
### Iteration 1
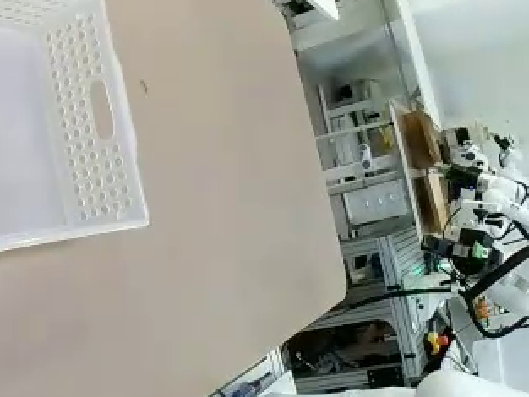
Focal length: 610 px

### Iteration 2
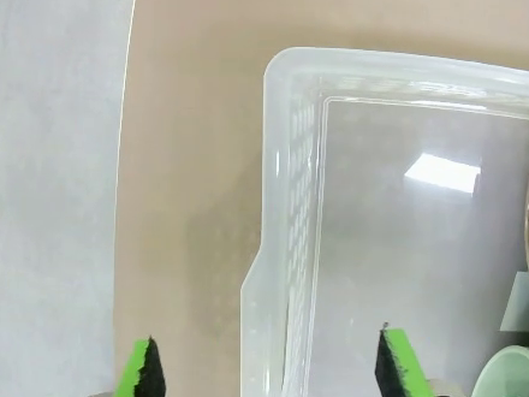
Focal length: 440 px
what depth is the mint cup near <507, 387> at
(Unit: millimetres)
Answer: About 186 mm.
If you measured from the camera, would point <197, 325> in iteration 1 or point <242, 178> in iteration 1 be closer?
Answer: Point <197, 325> in iteration 1.
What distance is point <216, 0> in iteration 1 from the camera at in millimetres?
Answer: About 904 mm.
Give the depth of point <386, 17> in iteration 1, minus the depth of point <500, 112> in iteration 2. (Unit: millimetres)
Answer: 3855 mm.
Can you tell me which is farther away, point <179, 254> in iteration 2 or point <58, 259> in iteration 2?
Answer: Point <58, 259> in iteration 2.
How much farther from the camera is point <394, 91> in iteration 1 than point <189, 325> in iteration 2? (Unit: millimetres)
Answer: 4384 mm.
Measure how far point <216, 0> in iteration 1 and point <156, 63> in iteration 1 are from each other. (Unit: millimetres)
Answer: About 248 mm.
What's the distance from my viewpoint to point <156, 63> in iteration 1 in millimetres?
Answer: About 708 mm.
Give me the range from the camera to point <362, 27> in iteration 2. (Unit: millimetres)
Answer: About 172 mm.
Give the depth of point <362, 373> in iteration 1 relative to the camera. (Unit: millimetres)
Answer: About 2607 mm.
